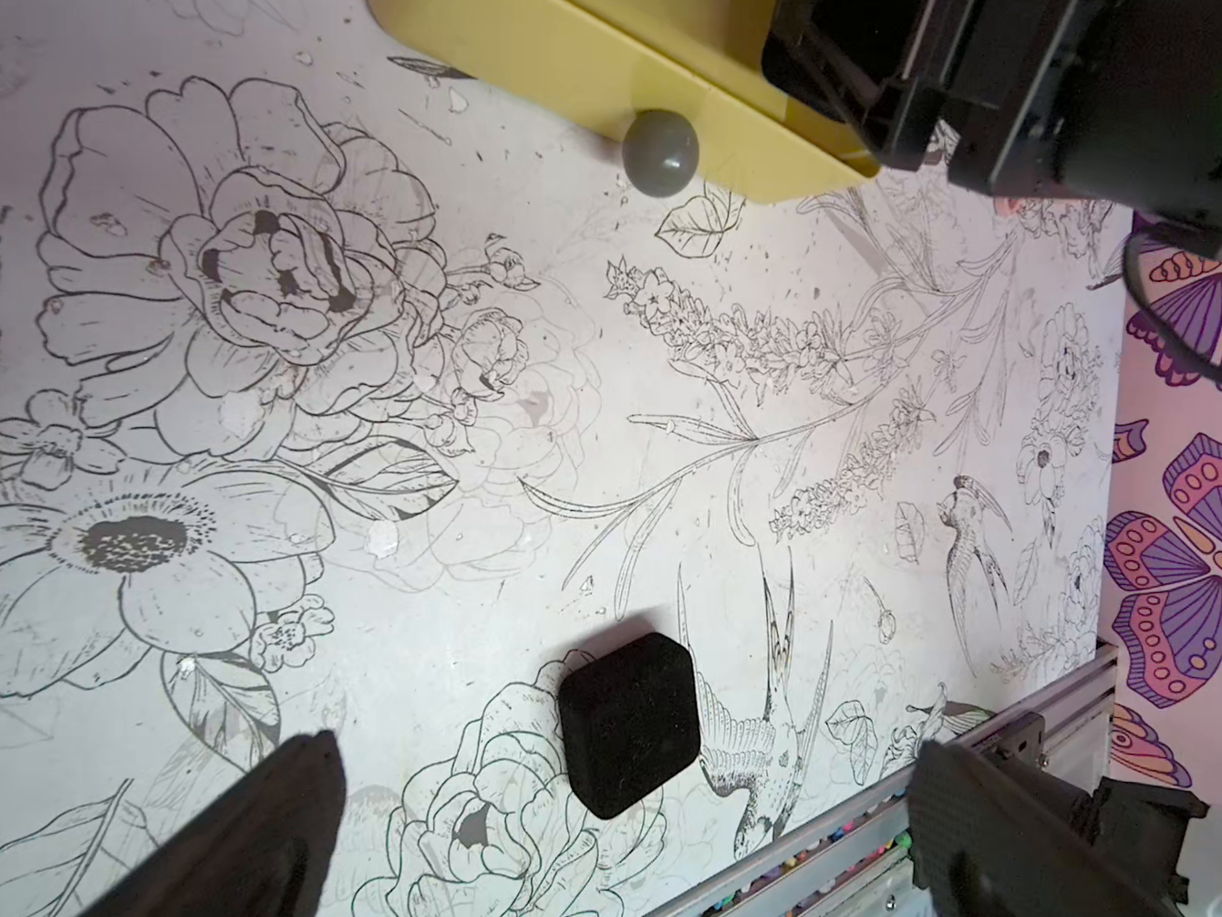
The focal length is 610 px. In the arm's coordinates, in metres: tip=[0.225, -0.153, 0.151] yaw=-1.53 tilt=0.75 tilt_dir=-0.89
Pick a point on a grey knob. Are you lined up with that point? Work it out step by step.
Grey knob: pixel (662, 150)
Spot straight below the gripper: (380, 566)
Gap right in the picture ≈ 0.085 m
Gap up in the picture ≈ 0.135 m
Picture right, in the arm's axes = (cos(yaw), sin(yaw)) = (cos(-1.53), sin(-1.53)) = (0.041, -0.999)
Picture up, in the arm's axes = (-sin(yaw), cos(yaw)) = (0.999, 0.041)
Move = gap right × picture right + gap up × picture up = 0.085 × (0.041, -0.999) + 0.135 × (0.999, 0.041) = (0.138, -0.079) m
Goal = tip + move = (0.225, -0.153) + (0.138, -0.079) = (0.363, -0.232) m
Distance to move = √(0.138² + (-0.079)²) = 0.159 m
Lined up (within 0.02 m)? 0.159 ≥ 0.02, so no
